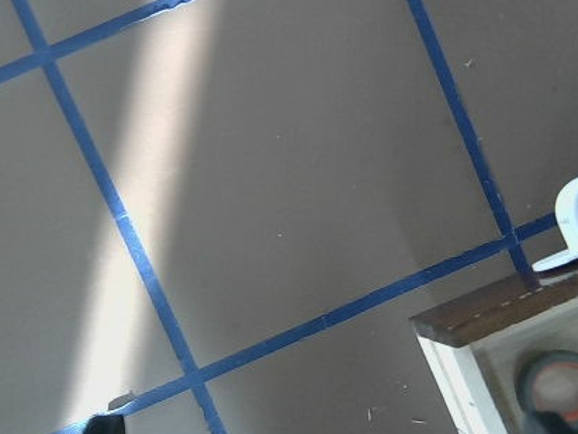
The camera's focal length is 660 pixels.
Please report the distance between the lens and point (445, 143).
451 mm
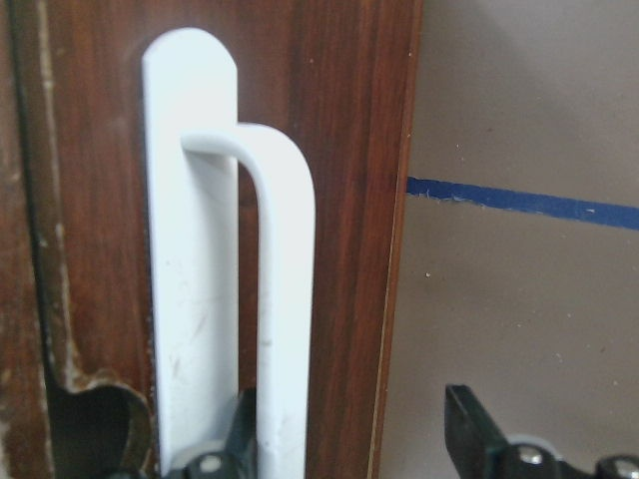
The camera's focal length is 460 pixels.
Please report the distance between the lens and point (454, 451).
148 mm
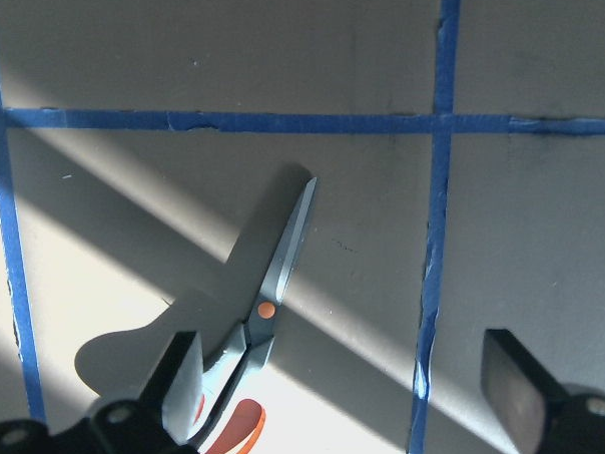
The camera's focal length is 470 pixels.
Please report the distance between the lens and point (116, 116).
248 mm
